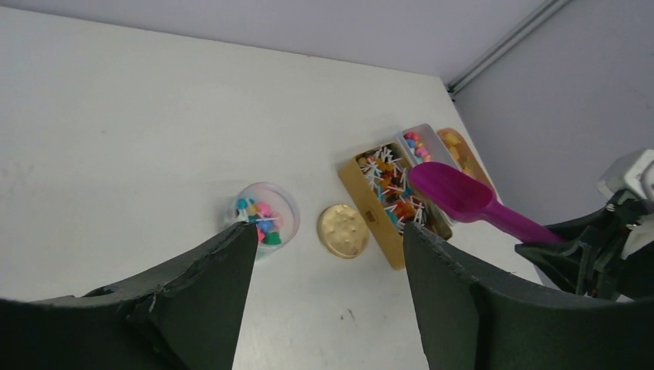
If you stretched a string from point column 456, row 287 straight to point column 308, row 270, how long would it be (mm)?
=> 386 millimetres.
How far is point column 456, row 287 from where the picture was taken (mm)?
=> 84 millimetres.
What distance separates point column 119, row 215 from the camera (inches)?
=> 14.5 inches.
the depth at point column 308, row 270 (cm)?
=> 45.5 centimetres.
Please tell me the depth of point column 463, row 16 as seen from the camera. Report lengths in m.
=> 0.676 metres.
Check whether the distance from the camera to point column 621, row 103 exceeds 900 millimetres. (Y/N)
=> N.
